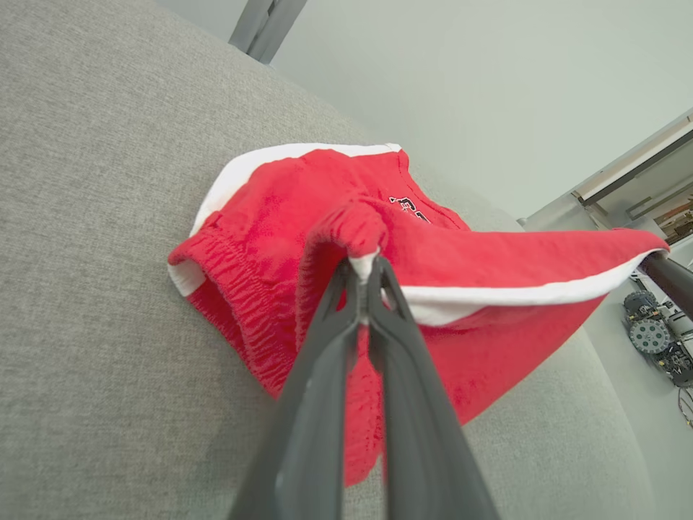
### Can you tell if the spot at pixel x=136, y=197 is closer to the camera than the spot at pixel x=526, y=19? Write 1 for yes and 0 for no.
1

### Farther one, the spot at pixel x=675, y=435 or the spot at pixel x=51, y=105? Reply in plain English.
The spot at pixel x=675, y=435, I'd say.

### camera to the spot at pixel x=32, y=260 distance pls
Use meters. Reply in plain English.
Roughly 0.136m.

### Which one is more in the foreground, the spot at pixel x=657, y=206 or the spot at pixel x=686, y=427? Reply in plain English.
The spot at pixel x=686, y=427 is the nearer one.

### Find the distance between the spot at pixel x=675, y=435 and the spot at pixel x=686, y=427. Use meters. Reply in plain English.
They're about 0.330m apart.

